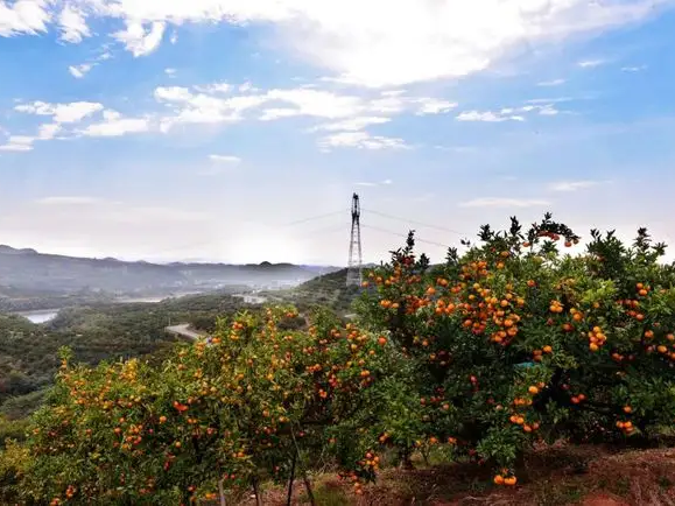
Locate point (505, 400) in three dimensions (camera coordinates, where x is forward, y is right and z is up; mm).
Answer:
(9171, 3192, -2815)

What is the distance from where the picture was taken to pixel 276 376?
31.3 ft

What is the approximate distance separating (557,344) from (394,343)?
3489 mm

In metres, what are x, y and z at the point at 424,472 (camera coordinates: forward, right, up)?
(14.82, 2.70, -6.81)

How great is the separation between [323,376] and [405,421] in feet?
7.49

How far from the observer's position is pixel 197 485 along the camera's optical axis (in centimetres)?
917

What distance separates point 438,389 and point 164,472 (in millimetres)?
5966

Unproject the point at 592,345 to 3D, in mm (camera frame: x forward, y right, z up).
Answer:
(8140, 4288, -1564)

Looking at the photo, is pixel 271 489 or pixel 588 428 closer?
pixel 588 428

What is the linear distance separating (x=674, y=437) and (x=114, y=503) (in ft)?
53.8

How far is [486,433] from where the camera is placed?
10.1 metres

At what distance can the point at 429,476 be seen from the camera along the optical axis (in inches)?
565

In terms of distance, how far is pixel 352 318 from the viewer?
11326mm

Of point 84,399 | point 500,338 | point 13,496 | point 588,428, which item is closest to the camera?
point 500,338

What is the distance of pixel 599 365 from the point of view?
9.06m

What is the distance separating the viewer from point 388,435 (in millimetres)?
9460

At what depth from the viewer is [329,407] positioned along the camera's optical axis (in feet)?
35.3

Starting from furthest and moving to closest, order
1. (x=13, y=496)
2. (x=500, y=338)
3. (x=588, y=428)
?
(x=13, y=496)
(x=588, y=428)
(x=500, y=338)

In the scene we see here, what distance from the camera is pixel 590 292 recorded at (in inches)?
326

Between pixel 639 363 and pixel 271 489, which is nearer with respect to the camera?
pixel 639 363

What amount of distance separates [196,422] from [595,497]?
891 cm

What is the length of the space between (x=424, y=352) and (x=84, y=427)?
772 centimetres

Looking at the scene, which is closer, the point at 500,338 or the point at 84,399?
the point at 500,338
